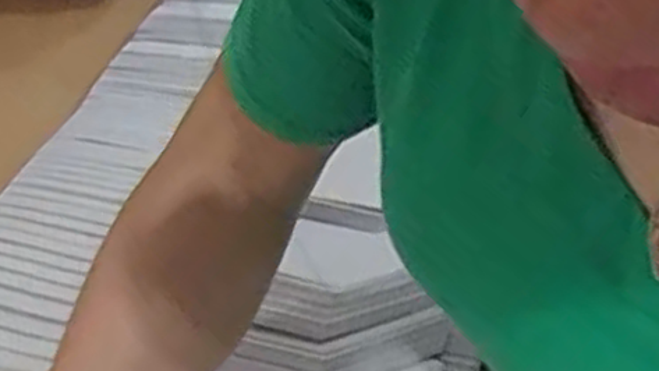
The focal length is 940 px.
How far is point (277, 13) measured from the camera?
1.156ft

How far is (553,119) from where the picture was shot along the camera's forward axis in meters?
0.26

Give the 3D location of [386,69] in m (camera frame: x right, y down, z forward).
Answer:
(0.018, -0.039, 0.315)

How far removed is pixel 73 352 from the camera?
1.328 feet

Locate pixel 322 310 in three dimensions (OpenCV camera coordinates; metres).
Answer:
(-0.005, 0.071, 0.547)

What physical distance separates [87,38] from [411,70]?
0.73 meters

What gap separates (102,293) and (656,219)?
0.25 m

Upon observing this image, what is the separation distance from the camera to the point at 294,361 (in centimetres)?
52.5

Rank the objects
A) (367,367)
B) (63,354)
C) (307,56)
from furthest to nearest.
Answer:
(367,367), (63,354), (307,56)

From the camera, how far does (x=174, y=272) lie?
1.359 feet

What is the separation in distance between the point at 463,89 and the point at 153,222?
183 millimetres

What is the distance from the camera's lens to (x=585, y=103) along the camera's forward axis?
0.829ft

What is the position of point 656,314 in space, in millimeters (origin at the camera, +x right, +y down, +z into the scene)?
(81, 32, 255)

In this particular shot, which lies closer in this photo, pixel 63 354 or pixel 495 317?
pixel 495 317

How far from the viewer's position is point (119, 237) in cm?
41.9

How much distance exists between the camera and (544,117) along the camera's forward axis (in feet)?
0.87

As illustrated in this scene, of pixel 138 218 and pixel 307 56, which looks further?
pixel 138 218

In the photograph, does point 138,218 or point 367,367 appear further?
point 367,367

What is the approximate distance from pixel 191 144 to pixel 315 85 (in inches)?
3.58

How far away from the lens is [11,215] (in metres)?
0.69

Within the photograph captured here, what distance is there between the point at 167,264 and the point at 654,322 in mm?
219

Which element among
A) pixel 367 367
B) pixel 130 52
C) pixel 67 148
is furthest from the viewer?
pixel 130 52

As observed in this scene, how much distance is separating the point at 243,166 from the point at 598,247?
7.60 inches
